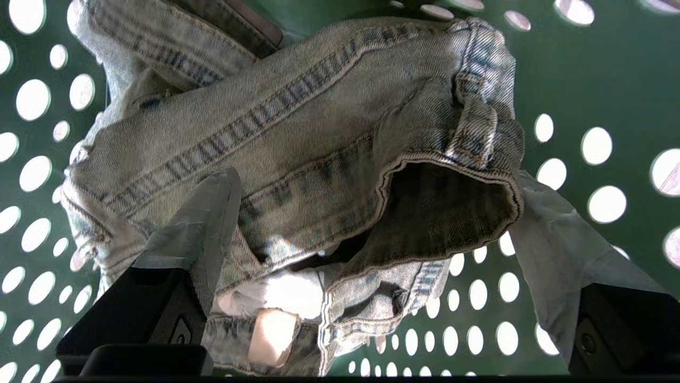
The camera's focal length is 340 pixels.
What's the camera's distance to the surface at (241, 333) (metres)? Tell me briefly.
Answer: Relative to the camera, the surface at (241, 333) sits at a depth of 0.237 m.
